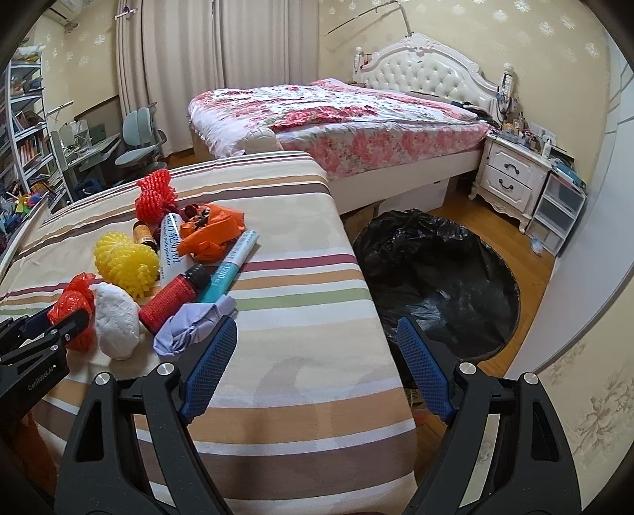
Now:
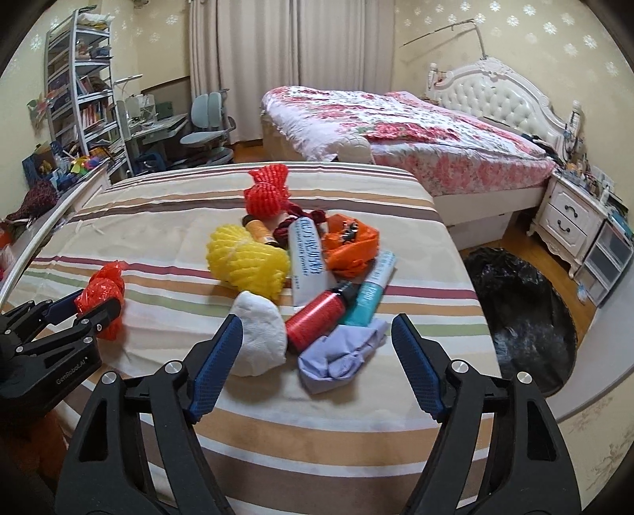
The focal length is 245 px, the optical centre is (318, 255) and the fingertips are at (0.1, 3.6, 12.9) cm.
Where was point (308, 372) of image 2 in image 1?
[158, 350]
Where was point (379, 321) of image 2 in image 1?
[224, 297]
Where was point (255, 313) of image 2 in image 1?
[106, 298]
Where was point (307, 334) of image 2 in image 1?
[158, 315]
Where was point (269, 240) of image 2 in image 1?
[145, 240]
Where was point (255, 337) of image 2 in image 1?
[108, 318]
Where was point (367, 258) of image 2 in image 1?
[223, 240]
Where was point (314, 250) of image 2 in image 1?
[175, 241]
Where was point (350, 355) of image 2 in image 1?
[187, 330]
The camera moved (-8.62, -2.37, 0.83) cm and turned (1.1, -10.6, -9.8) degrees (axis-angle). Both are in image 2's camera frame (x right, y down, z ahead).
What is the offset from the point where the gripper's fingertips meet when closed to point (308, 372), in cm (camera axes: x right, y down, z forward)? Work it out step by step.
Match in image 1: (158, 350)
Lens distortion: too large to triangulate
Estimated depth ≈ 14.0 cm
Right of the camera ≈ -0.6 cm
Down from the camera ≈ 7.3 cm
Offset = (right, down, depth) − fingertips = (-0.6, 7.3, 14.0) − (0.1, 3.6, 12.9) = (-0.7, 3.7, 1.1) cm
Is that point where the fingertips would close? no
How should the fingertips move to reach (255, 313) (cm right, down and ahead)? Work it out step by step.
Match in image 1: (106, 298)
Lens distortion: too large to triangulate
Estimated depth ≈ 13.2 cm
Right of the camera = (x − centre x) × depth ÷ focal length = (255 − 318) × 13.2 ÷ 245 = -3.4 cm
Down from the camera = (y − centre y) × depth ÷ focal length = (313 − 255) × 13.2 ÷ 245 = 3.1 cm
Offset = (right, down, depth) − fingertips = (-3.4, 3.1, 13.2) − (0.1, 3.6, 12.9) = (-3.5, -0.5, 0.3) cm
Is that point where the fingertips would close? maybe
